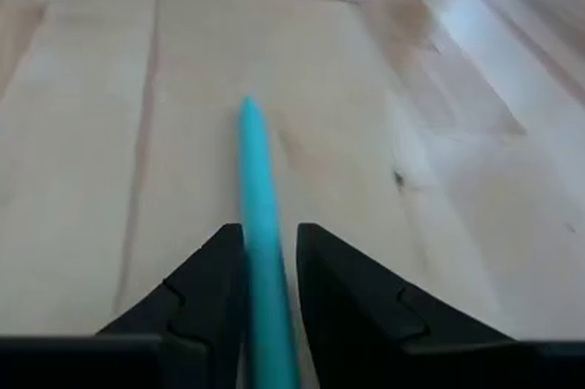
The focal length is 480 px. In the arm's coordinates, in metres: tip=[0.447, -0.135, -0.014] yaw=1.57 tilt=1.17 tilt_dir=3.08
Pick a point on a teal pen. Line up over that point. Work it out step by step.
Teal pen: at (256, 197)
Going straight down, the gripper lands at: (273, 247)
Gap right in the image ≈ -0.007 m
Gap up in the image ≈ -0.003 m
Image right, in the arm's axes = (cos(yaw), sin(yaw)) = (cos(1.57), sin(1.57)) = (0.001, 1.000)
Image up, in the arm's axes = (-sin(yaw), cos(yaw)) = (-1.000, 0.001)
Move = gap right * image right + gap up * image up = -0.007 * (0.001, 1.000) + (-0.003) * (-1.000, 0.001) = (0.003, -0.007) m
New position = tip + move = (0.447, -0.135) + (0.003, -0.007) = (0.450, -0.142) m
Length of the move = sqrt(0.003^2 + (-0.007)^2) = 0.008 m
Lined up to begin with (within 0.02 m)? 0.008 < 0.02, so yes
